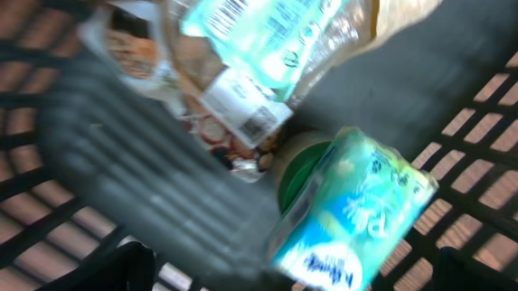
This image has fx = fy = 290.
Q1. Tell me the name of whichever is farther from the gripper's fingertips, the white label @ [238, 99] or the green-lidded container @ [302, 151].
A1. the white label

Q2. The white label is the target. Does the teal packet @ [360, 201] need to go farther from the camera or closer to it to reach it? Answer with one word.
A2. farther

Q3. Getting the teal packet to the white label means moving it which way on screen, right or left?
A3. left

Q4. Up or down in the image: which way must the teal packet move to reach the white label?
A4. up

